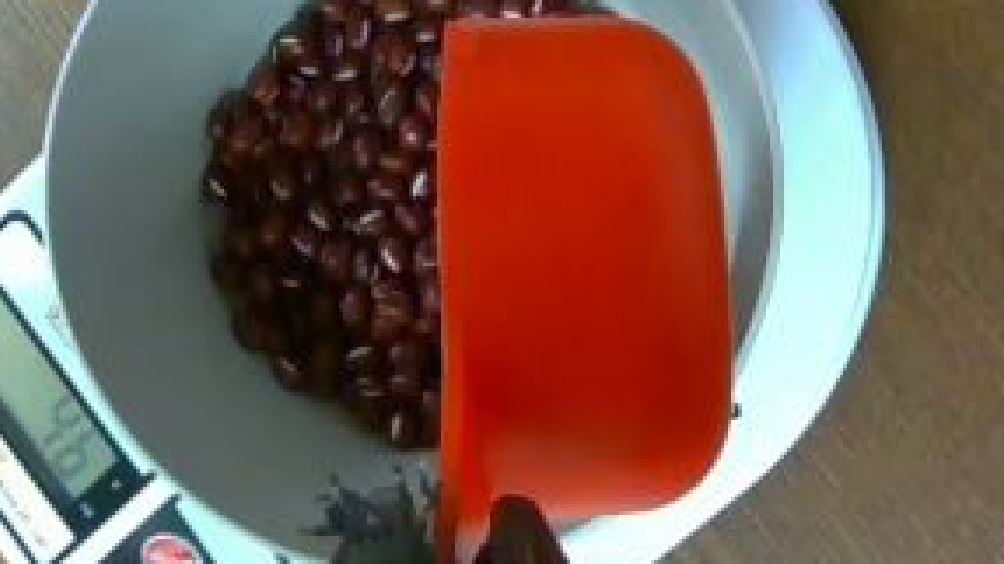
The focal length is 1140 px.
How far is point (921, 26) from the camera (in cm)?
24.3
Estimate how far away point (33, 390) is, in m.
0.264
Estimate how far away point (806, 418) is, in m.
0.223
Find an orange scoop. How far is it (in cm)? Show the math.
Position in the image: (585, 222)
Edge pixels: (580, 19), (587, 513)
Apparent size = √((587 - 580)² + (513 - 19)²) = 494 px
Real size ≈ 5.0 cm
Distance = focal length × real size / apparent size = 1140 × 5.0 / 494 = 11.5 cm
